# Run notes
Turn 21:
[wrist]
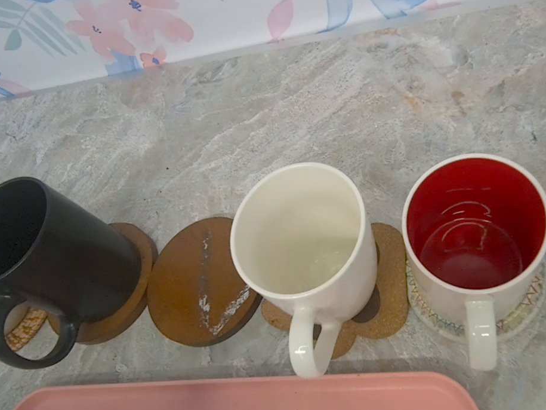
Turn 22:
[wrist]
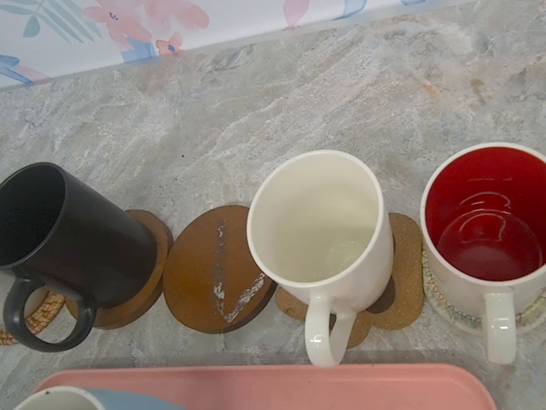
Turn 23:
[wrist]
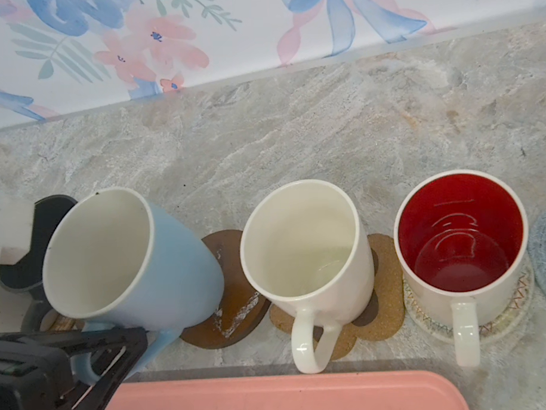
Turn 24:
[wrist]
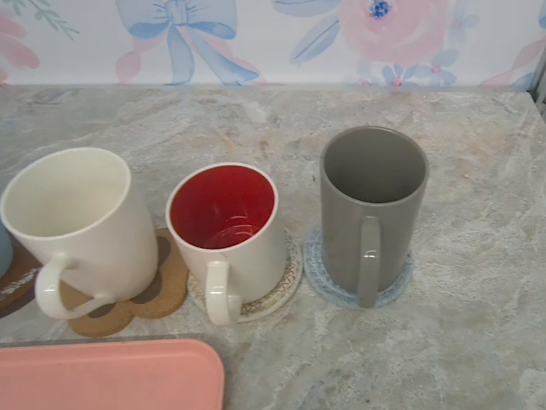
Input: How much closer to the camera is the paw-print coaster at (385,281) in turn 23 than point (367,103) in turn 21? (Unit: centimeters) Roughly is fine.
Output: 7 cm.
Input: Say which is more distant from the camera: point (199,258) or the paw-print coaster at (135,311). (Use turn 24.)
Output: The paw-print coaster at (135,311).
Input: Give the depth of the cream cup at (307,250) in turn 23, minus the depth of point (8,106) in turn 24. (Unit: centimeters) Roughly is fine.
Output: -27 cm.
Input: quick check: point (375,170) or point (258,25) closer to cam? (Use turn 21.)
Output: Point (375,170).
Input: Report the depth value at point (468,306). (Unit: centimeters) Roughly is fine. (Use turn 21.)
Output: 21 cm.
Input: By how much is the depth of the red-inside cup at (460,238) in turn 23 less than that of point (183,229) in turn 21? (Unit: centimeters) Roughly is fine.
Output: 13 cm.
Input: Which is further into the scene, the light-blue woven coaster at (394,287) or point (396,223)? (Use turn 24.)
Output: The light-blue woven coaster at (394,287).
